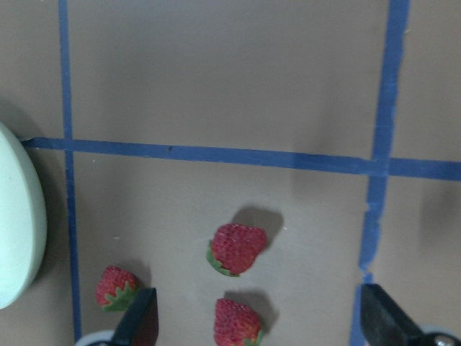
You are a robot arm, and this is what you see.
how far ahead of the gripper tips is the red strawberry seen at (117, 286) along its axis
Estimated 8.6 cm.
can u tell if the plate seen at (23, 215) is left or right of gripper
Confirmed: left.
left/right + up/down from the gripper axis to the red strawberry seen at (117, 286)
The gripper should go 9.8 cm to the left and 3.6 cm down.
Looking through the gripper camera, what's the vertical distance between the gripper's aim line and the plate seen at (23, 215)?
Should be 0.4 cm up.
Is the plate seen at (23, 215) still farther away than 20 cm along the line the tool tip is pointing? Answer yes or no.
no
